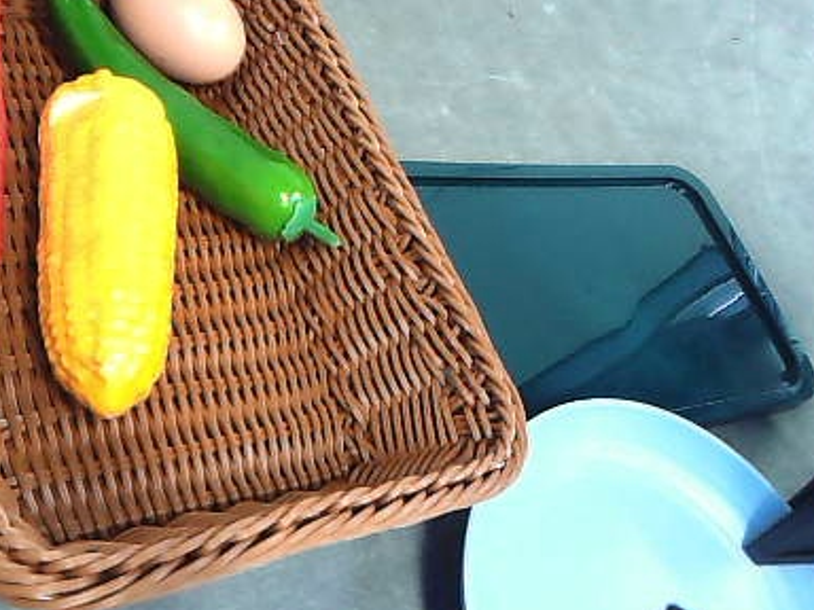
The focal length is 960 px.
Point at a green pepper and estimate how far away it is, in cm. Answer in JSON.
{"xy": [183, 106], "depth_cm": 37.9}
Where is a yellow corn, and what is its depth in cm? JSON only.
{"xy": [107, 236], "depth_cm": 30.6}
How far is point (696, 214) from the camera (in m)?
0.58
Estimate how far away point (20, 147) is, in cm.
36.5
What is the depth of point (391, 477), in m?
0.32
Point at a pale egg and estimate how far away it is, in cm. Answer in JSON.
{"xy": [174, 18], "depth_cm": 39.1}
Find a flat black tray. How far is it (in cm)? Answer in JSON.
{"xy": [607, 289], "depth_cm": 50.7}
